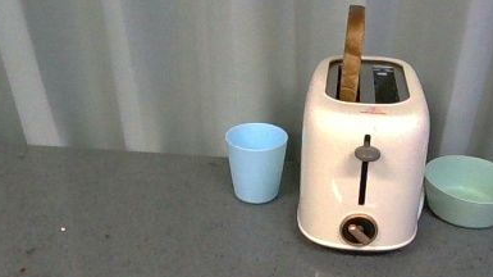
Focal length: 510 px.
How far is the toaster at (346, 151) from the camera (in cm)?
52.2
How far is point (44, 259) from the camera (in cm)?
55.4
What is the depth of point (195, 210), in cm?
64.7
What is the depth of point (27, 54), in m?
0.706
